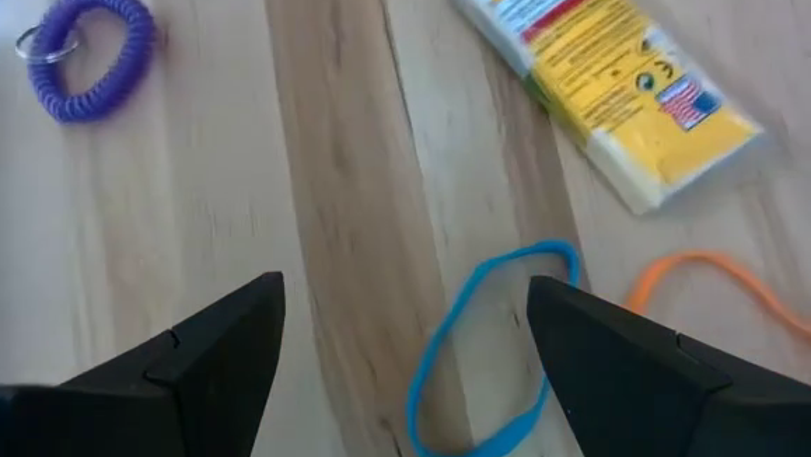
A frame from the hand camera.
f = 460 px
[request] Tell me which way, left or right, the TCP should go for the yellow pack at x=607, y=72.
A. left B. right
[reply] B. right
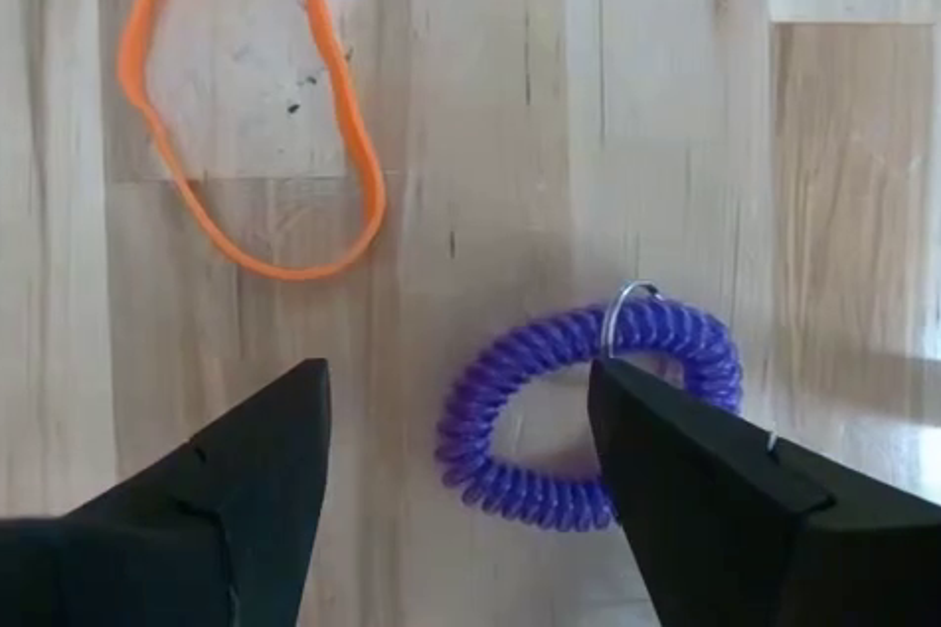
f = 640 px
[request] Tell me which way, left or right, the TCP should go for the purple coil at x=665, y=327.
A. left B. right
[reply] B. right
